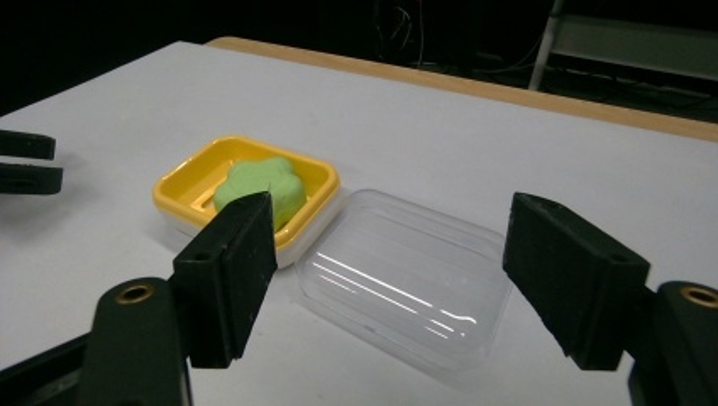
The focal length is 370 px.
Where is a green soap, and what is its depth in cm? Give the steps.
Position in the image: (254, 176)
Endpoints: (228, 176), (304, 203)
Span in the image = √((304 − 228)² + (203 − 176)²) = 81 px
True span ≈ 6.0 cm
Depth = focal length × true span / span in the image = 370 × 6.0 / 81 = 27.4 cm
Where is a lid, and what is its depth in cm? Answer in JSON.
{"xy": [402, 274], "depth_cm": 25.1}
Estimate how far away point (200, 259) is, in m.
0.067
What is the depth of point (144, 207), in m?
0.319
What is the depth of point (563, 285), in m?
0.076
